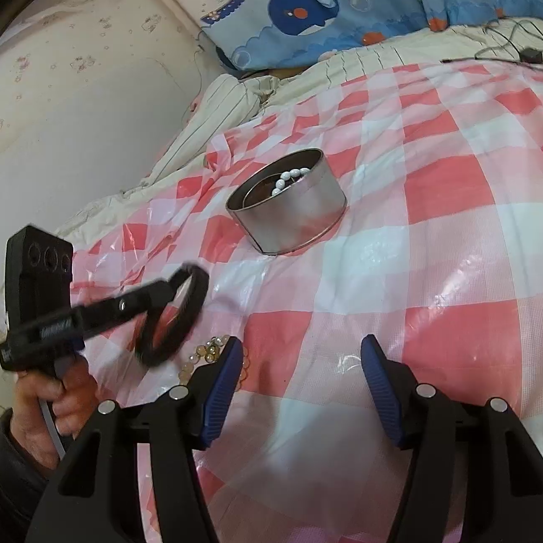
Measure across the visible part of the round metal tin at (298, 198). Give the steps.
Physical size: about 8.7 cm
Endpoints: (244, 231), (335, 177)
Apparent size = sqrt((335 - 244)^2 + (231 - 177)^2) = 106 px
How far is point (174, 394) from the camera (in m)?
0.074
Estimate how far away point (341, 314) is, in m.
0.138
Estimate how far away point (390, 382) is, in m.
0.083
